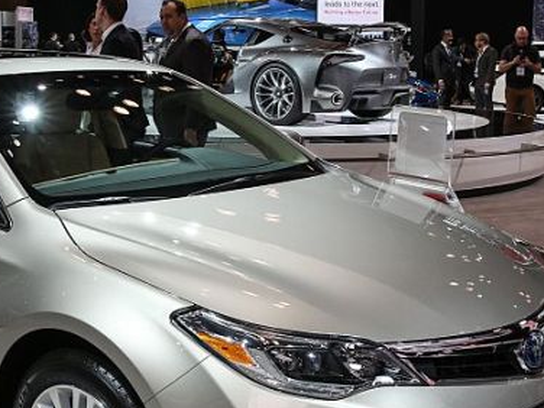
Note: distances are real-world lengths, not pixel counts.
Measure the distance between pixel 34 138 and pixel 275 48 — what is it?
7.17m

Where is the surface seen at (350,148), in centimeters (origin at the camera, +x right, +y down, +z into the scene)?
(74, -53, 905)

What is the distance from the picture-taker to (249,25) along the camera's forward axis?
10537 millimetres

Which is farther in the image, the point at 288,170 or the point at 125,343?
the point at 288,170

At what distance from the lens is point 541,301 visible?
108 inches

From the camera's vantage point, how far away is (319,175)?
3526mm

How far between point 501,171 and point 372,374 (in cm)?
764

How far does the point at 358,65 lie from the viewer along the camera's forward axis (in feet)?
32.6

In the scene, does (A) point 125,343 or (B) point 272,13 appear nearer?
(A) point 125,343

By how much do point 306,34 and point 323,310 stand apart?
8350mm

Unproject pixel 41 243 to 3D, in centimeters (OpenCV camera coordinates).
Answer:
(-64, 11, 261)

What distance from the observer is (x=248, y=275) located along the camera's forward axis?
246cm

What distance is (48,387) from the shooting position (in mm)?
2558

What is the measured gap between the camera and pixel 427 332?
2.38 meters

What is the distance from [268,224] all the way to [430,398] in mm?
785

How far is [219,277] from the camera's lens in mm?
2432

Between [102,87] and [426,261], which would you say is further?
[102,87]

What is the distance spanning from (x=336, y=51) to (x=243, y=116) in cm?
621

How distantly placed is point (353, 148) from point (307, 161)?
17.9 feet

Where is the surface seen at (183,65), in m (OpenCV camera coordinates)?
(-0.62, -0.96, 6.55)

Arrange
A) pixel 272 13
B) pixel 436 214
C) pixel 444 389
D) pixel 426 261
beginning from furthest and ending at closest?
pixel 272 13, pixel 436 214, pixel 426 261, pixel 444 389

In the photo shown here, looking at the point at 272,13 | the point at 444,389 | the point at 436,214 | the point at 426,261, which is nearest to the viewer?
the point at 444,389

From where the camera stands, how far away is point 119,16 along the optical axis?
6.39 m
